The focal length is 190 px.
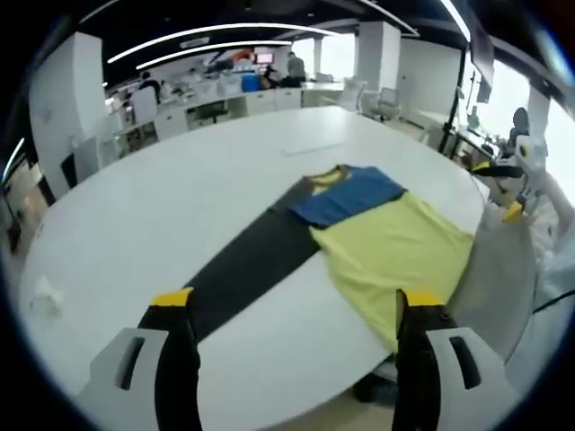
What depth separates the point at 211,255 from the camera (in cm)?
31.7

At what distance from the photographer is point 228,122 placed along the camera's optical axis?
950mm

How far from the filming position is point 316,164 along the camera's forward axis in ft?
1.842

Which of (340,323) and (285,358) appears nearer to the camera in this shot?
(285,358)

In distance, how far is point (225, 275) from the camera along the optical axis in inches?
11.38

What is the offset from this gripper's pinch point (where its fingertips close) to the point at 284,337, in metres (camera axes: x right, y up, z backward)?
(-0.013, -0.123, -0.095)

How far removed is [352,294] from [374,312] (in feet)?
0.151

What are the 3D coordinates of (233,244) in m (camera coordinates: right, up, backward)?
(-0.116, -0.063, -0.339)

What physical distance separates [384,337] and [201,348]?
261 mm

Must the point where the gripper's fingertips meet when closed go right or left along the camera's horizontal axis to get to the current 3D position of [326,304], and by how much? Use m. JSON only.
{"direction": "right", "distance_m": 0.049}

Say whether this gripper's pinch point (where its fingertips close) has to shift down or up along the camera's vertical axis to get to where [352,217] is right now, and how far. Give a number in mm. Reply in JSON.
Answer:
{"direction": "up", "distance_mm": 35}

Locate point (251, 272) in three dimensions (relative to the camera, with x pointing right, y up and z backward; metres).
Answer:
(-0.073, -0.102, -0.297)

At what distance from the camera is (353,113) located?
113.2 centimetres

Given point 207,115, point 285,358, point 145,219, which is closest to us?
point 285,358

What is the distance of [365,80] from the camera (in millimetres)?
3533

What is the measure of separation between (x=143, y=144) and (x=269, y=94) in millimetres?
2273

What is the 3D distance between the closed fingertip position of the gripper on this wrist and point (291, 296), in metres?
0.163

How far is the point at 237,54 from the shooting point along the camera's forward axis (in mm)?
3998

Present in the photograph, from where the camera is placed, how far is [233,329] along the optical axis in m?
0.222

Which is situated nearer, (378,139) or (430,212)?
(430,212)

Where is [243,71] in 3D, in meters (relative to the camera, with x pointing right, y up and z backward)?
(-1.520, 4.110, -4.373)

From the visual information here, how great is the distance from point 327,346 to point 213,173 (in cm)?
52.2

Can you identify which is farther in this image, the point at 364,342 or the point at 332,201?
the point at 332,201

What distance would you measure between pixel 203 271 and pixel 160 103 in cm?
450.9

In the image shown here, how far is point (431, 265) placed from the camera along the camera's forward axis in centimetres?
29.4

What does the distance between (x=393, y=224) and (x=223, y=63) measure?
19.667 feet

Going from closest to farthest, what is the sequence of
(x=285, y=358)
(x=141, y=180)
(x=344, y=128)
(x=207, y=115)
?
(x=285, y=358) → (x=141, y=180) → (x=344, y=128) → (x=207, y=115)
